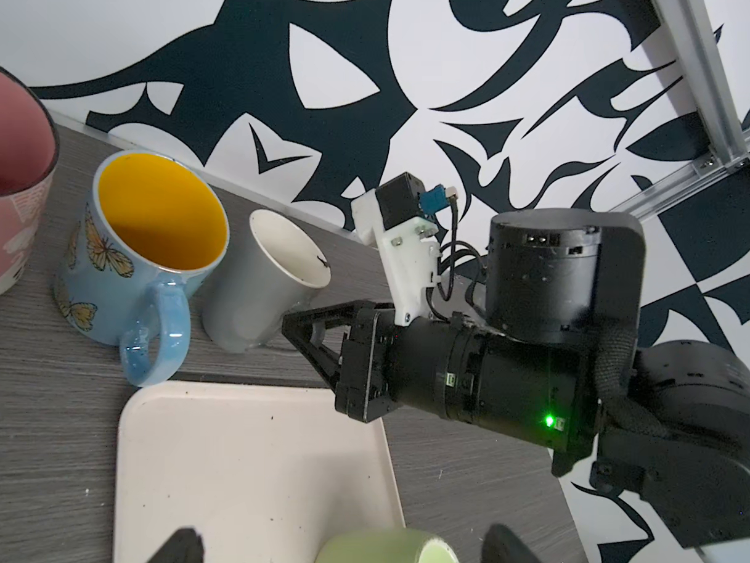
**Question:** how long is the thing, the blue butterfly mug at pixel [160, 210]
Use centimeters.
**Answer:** Approximately 12.9 centimetres.

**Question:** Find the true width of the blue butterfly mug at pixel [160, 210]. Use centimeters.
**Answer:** That'd be about 8.2 centimetres.

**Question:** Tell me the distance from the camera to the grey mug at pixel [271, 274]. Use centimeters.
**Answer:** Somewhere near 30.6 centimetres.

